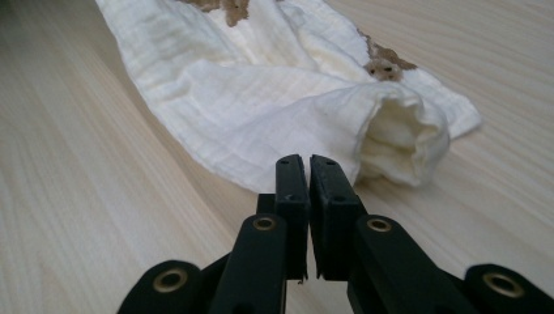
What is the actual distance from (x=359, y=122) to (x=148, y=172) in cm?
12.7

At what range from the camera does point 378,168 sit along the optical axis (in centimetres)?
14.1

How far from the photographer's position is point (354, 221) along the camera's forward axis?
0.07m

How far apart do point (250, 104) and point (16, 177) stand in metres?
0.15

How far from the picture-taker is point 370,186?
0.16 meters

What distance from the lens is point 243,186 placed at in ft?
0.47

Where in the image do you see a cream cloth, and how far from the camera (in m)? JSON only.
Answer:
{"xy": [261, 92], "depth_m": 0.168}

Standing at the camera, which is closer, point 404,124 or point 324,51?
point 404,124

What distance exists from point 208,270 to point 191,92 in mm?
138

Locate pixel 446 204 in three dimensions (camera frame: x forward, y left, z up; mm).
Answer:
(148, -89, -25)

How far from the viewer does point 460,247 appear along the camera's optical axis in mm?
137

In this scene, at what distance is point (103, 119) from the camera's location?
0.634 ft

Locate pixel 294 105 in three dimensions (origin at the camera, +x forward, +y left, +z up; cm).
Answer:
(14.8, -0.9, 2.7)

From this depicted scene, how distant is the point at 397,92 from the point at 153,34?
0.16m

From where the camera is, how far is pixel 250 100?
6.60 inches

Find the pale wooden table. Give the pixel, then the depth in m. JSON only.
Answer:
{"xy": [79, 216], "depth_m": 0.160}

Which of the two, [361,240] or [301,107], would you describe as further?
[301,107]

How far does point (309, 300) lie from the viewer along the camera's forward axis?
0.13 metres

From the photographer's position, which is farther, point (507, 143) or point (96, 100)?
point (96, 100)
